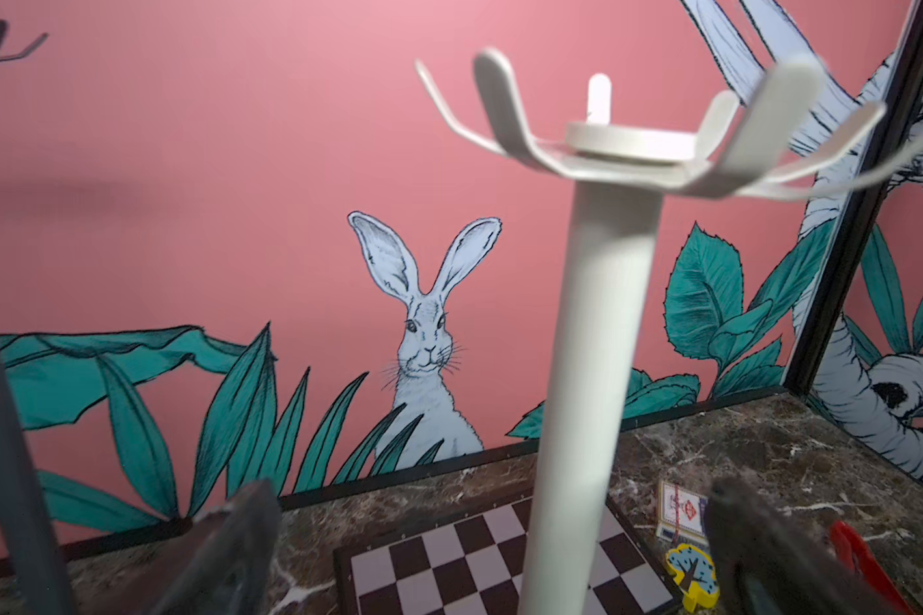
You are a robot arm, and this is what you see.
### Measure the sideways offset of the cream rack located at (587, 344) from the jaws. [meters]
right by 0.022 m

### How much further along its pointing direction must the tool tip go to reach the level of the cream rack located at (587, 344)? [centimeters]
about 1.4 cm

